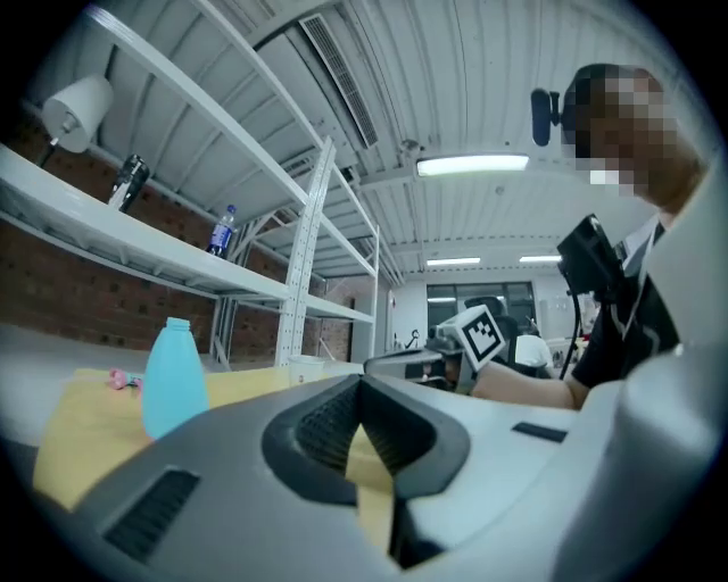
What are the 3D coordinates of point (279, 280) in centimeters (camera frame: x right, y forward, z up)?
(-71.4, 134.6, 8.5)

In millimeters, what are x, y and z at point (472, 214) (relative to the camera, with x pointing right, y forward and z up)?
(1893, 2575, 1339)

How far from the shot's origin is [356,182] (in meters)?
1.86

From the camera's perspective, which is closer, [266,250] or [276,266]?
[266,250]

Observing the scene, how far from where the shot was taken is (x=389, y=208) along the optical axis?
2.73 metres

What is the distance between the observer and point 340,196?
1.19m

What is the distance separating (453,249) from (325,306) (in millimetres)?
3542

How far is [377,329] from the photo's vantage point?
2370 millimetres

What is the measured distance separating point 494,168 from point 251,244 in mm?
2305

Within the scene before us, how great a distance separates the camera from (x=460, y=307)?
501.7 centimetres

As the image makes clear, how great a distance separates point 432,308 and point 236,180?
18.280 ft

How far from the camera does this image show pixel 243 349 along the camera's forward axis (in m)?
0.99

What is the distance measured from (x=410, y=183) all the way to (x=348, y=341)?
8.183 ft

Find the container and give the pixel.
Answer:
(173, 374)

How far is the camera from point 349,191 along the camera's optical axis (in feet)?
3.69

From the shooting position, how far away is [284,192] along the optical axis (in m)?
0.66

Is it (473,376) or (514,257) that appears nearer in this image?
(473,376)

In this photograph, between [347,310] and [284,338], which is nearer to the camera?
[284,338]
